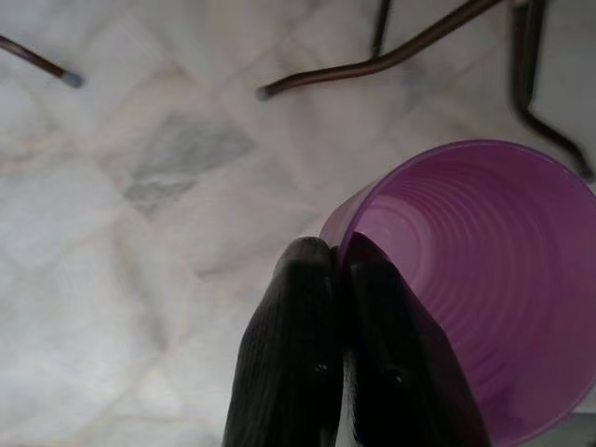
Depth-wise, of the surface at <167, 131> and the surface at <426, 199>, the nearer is the surface at <426, 199>.
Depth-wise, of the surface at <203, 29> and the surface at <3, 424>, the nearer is the surface at <3, 424>.
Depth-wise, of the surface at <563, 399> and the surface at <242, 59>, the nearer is the surface at <563, 399>.
